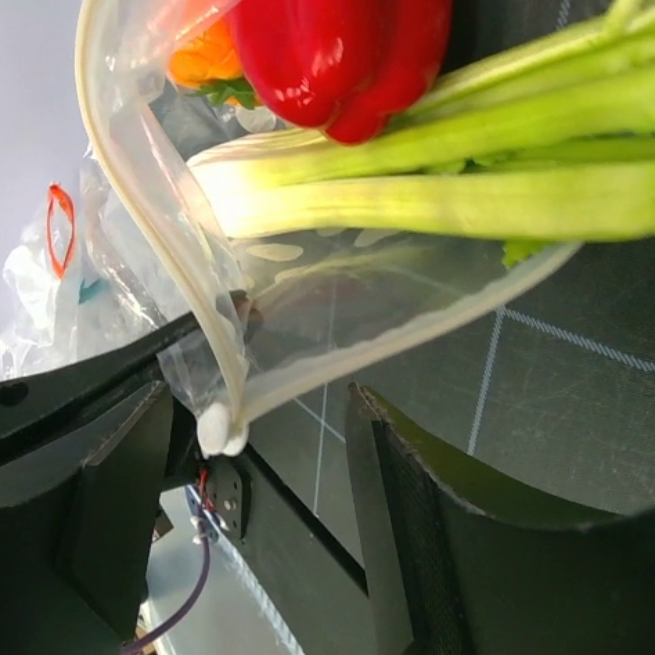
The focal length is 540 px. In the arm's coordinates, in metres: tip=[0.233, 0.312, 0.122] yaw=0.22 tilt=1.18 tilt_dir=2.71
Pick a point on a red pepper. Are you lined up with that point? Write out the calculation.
Red pepper: pixel (337, 65)
Where the gripper would land if lowered straight down: (325, 383)
Error right in the image ≈ -0.022 m (as if seen from straight overhead; perspective puts the point's pixel right of the landing spot)
Error up in the image ≈ 0.090 m
Image right, in the arm's axes = (cos(yaw), sin(yaw)) = (cos(0.22), sin(0.22)) = (0.976, 0.218)
Image up, in the arm's axes = (-sin(yaw), cos(yaw)) = (-0.218, 0.976)
Move = error right × image right + error up × image up = -0.022 × (0.976, 0.218) + 0.090 × (-0.218, 0.976) = (-0.041, 0.083) m
New position = tip + move = (0.233, 0.312) + (-0.041, 0.083) = (0.192, 0.395) m
Distance to move = √((-0.041)² + 0.083²) = 0.093 m
Lined up (within 0.02 m)? 0.093 ≥ 0.02, so no
